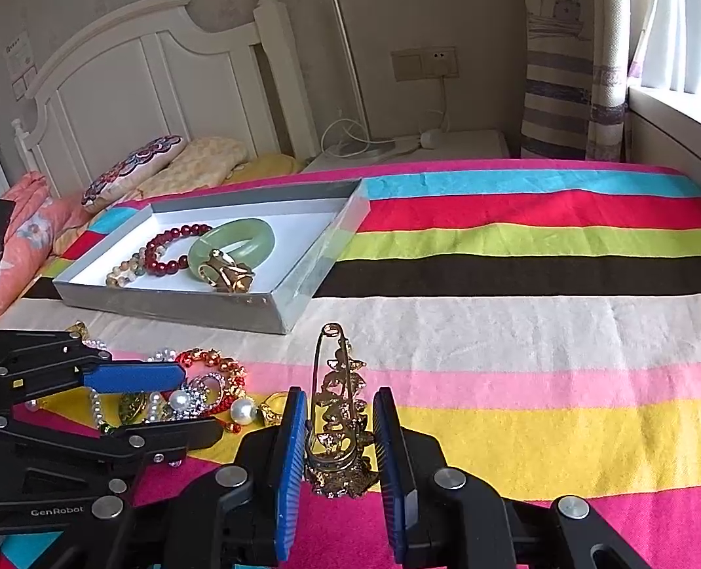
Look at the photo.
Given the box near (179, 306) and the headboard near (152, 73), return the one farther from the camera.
The headboard
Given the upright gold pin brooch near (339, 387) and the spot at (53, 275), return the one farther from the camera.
The spot at (53, 275)
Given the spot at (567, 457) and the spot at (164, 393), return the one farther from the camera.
The spot at (164, 393)
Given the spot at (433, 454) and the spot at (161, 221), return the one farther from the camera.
The spot at (161, 221)
